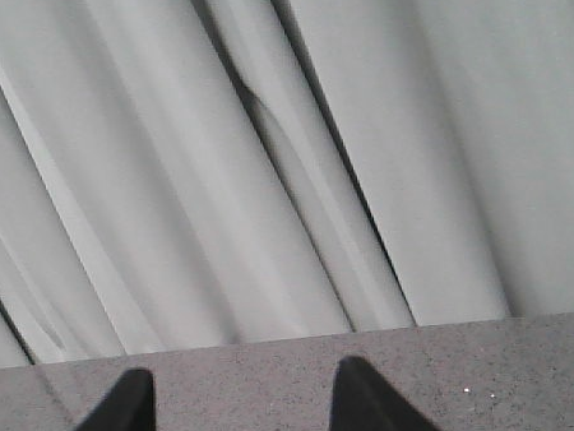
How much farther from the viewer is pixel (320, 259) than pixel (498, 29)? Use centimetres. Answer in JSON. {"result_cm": 16.6}
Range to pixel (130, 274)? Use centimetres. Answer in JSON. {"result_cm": 81.0}
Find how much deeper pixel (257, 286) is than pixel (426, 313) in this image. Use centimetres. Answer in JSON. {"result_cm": 10.2}
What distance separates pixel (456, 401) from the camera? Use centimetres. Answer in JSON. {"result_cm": 54.1}
